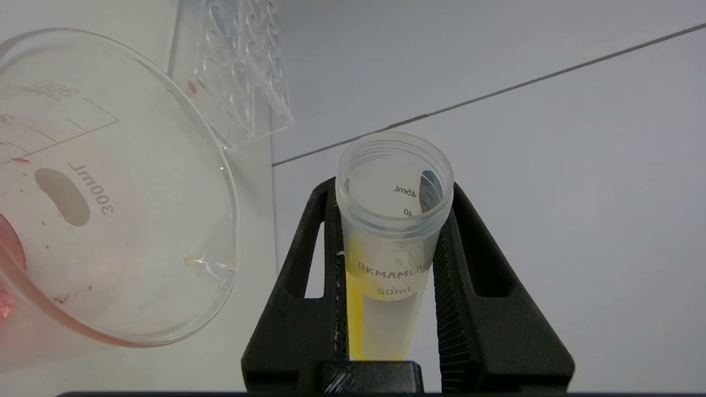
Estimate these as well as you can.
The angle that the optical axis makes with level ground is 12 deg.
